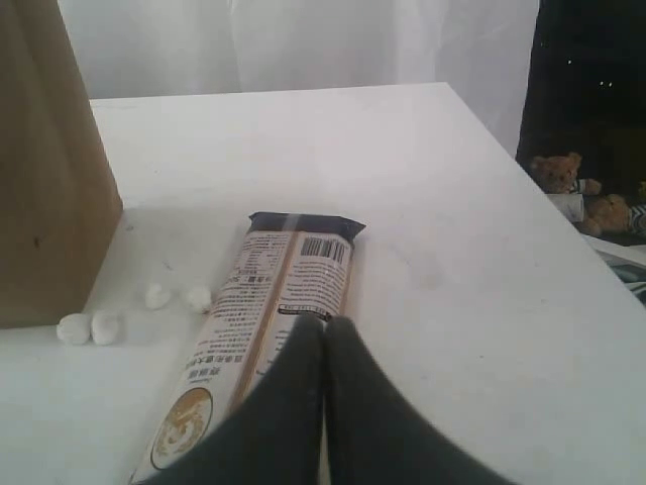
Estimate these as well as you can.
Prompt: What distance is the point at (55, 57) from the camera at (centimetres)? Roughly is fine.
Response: 34 cm

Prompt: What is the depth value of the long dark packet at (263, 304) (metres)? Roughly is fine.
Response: 0.32 m

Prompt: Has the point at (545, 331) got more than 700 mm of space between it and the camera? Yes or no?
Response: no

